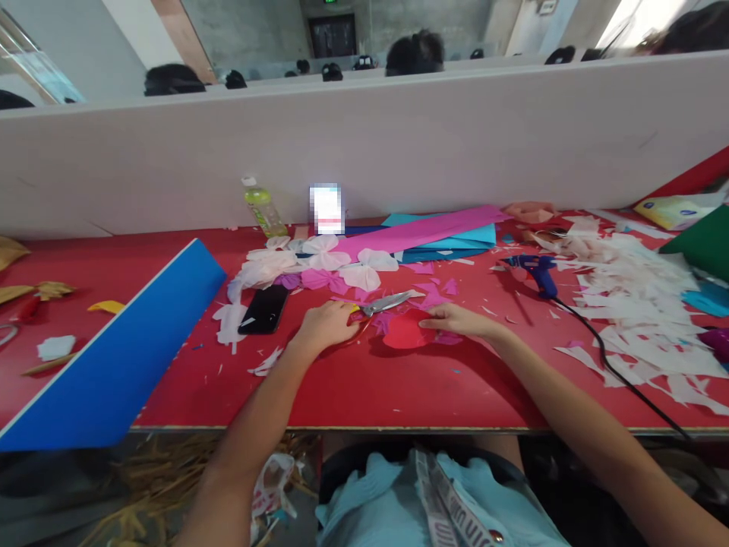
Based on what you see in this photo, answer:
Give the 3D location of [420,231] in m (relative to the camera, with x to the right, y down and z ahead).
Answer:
(0.145, -0.143, 0.624)

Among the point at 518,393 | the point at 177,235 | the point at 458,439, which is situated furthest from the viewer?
the point at 177,235

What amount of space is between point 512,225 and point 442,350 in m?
0.52

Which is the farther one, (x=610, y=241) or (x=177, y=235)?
(x=177, y=235)

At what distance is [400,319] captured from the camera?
0.38 meters

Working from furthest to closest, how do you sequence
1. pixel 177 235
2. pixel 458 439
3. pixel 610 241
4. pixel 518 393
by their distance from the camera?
pixel 177 235 → pixel 610 241 → pixel 458 439 → pixel 518 393

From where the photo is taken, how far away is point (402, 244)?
1.959 feet

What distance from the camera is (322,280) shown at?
1.740ft

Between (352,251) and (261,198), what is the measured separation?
28.1cm

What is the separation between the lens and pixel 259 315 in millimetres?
467

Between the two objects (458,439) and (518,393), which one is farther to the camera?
(458,439)

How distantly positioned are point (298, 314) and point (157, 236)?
0.68 m

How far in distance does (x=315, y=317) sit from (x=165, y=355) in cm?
28.1

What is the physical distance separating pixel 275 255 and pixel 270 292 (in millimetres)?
140

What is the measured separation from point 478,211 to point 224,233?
76.2 cm

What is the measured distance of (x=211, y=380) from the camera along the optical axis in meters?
0.38

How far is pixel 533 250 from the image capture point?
59.2 cm

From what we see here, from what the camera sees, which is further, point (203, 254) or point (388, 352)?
point (203, 254)

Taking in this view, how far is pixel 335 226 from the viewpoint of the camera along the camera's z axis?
0.65 metres

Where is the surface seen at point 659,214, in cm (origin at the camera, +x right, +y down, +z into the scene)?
(77.3, -20.4, 65.2)

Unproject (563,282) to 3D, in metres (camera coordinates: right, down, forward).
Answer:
(0.414, 0.024, 0.508)

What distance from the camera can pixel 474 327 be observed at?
1.110 feet

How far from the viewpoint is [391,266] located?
55.4cm
